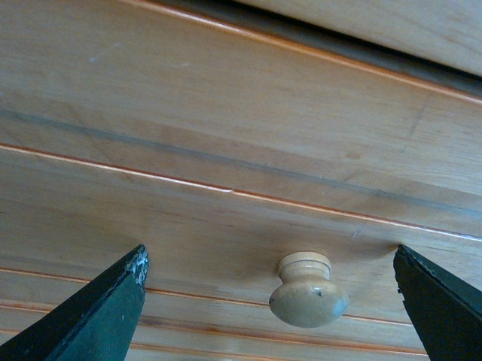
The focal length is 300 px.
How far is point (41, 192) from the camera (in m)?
0.086
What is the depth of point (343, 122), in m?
0.066
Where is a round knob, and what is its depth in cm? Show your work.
Pixel: (307, 292)
Edges: (285, 256), (321, 325)
Apparent size = √((321 - 285)² + (325 - 256)²) = 78 px
True size ≈ 2.5 cm
Distance = focal length · true size / apparent size = 300 · 2.5 / 78 = 9.6 cm
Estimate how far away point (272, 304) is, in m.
0.097
